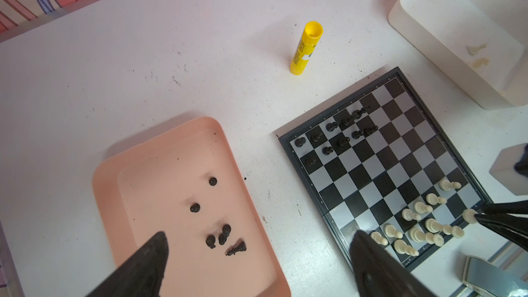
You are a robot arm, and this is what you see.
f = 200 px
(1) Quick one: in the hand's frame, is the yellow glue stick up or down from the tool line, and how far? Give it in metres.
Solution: The yellow glue stick is 0.080m up.
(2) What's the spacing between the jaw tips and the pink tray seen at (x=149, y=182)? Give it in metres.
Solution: It's 0.269m.
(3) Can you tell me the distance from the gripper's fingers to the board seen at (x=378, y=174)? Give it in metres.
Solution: Close to 0.284m.
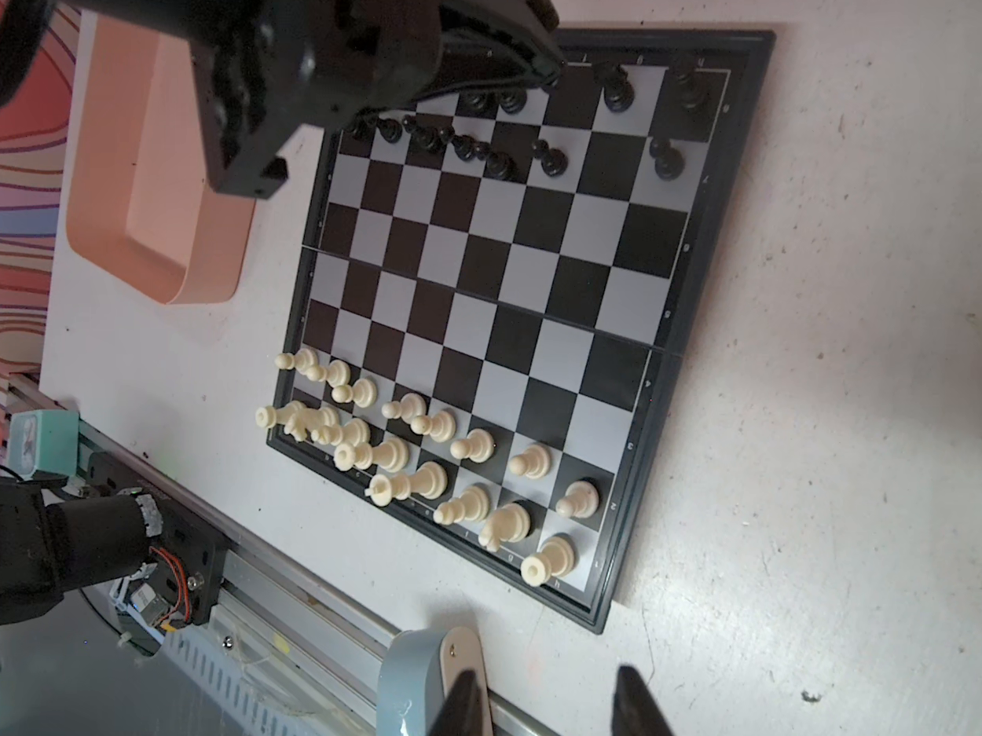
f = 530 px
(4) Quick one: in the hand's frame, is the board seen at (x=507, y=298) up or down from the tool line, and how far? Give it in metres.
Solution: The board is 0.010m up.
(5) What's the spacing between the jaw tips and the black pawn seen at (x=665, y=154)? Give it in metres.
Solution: It's 0.202m.
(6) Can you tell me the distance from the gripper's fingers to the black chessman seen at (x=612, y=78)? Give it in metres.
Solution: Close to 0.228m.
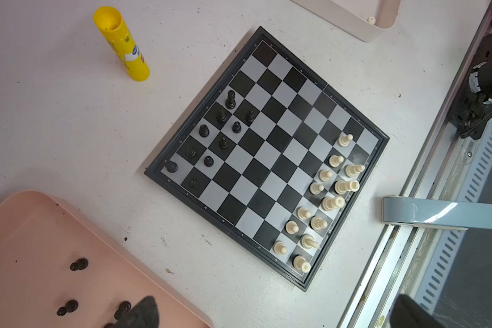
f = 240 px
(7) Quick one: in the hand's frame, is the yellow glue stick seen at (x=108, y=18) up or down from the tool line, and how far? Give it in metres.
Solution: The yellow glue stick is 0.108m up.
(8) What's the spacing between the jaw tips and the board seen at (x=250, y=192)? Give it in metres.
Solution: It's 0.228m.
